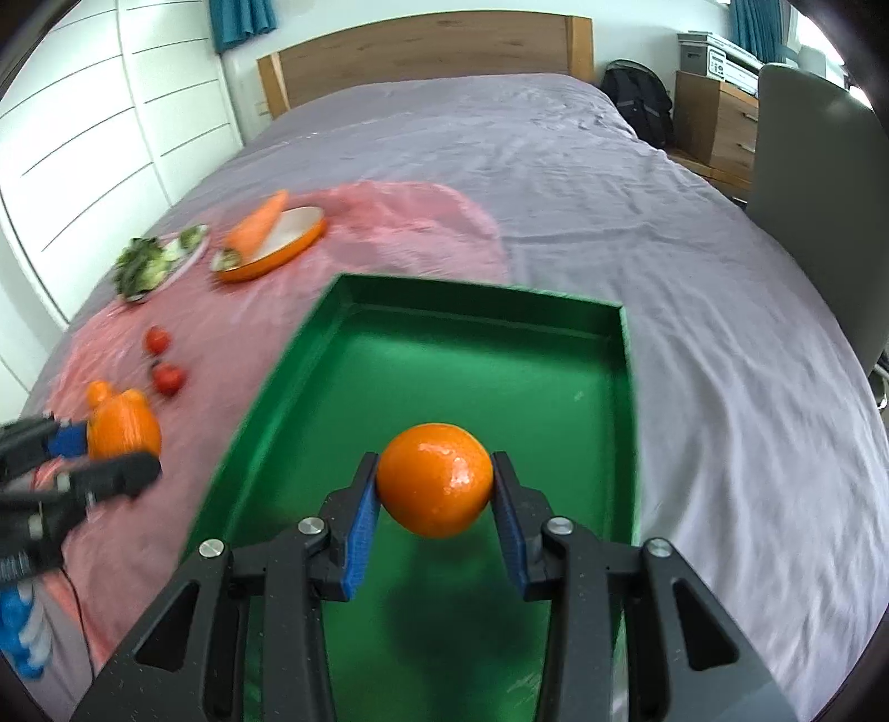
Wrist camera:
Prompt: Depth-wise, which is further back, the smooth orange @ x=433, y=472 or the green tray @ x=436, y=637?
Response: green tray

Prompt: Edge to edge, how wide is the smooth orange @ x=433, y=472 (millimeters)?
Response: 35

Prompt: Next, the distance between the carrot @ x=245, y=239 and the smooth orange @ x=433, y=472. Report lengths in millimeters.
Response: 409

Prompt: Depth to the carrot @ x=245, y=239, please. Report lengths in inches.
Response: 14.3

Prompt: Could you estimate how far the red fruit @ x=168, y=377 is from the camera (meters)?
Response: 0.245

